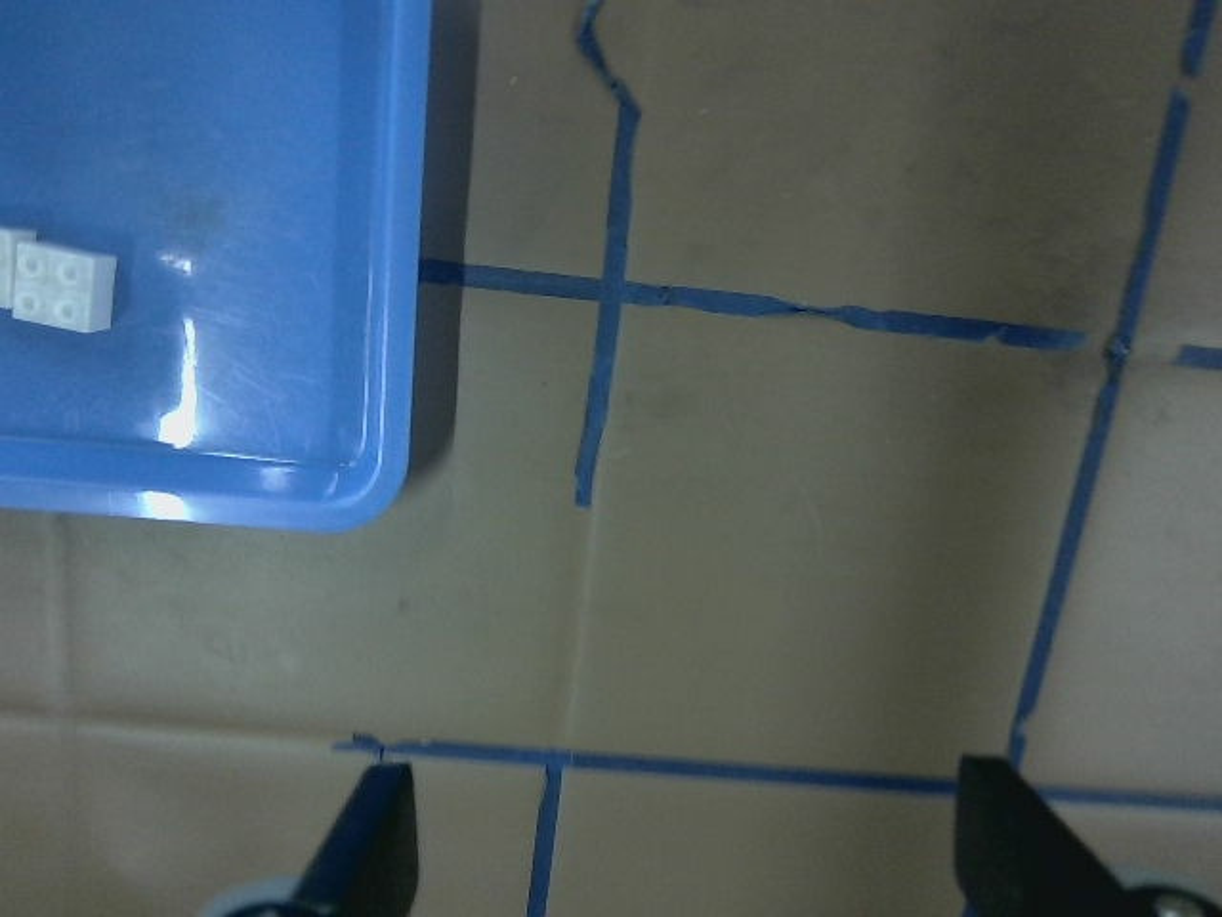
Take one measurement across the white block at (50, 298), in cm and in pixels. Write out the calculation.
True span ≈ 3.4 cm
Opposite edges: (45, 326), (61, 247)
Apparent span = √((61 - 45)² + (326 - 247)²) = 81 px
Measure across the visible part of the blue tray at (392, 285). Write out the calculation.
True span ≈ 15.8 cm
Opposite edges: (42, 266), (417, 266)
Apparent span = 417 - 42 = 375 px
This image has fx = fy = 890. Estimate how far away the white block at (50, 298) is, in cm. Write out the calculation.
Distance = focal length × true span / apparent span = 890 × 3.4 / 81 = 37.4 cm
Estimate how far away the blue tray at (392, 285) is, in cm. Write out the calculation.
Distance = focal length × true span / apparent span = 890 × 15.8 / 375 = 37.5 cm
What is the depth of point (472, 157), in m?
0.382
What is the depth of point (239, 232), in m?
0.388
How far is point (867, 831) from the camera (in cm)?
47.4
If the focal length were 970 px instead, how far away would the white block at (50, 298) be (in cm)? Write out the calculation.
Distance = focal length × true span / apparent span = 970 × 3.4 / 81 = 40.7 cm
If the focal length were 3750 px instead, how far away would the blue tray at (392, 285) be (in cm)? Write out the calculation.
Distance = focal length × true span / apparent span = 3750 × 15.8 / 375 = 158.0 cm
